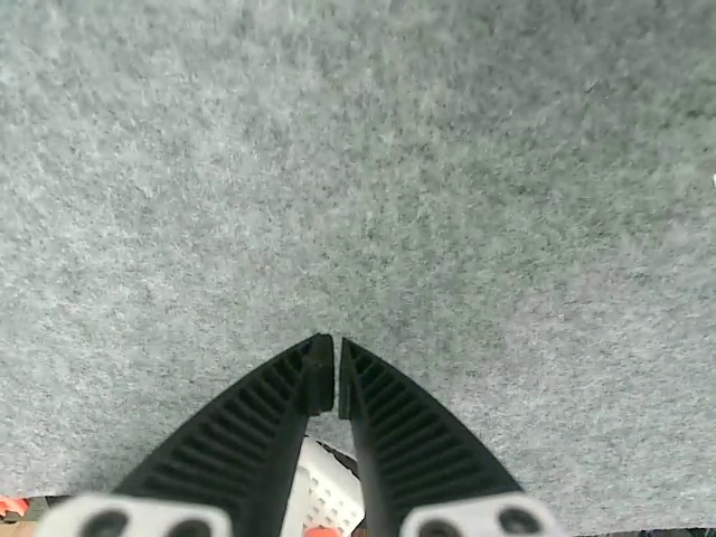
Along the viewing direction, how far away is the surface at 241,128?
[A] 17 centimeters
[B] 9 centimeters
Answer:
A
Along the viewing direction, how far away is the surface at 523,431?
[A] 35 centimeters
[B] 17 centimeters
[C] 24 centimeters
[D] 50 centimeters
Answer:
C
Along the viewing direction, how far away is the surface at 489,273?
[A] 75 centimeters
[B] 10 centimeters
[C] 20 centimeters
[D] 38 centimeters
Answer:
C
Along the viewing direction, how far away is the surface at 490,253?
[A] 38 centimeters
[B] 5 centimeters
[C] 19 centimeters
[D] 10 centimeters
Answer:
C
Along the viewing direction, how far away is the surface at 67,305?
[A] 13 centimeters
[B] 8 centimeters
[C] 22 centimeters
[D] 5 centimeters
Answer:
C
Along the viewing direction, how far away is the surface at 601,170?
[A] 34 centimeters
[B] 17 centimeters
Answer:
B
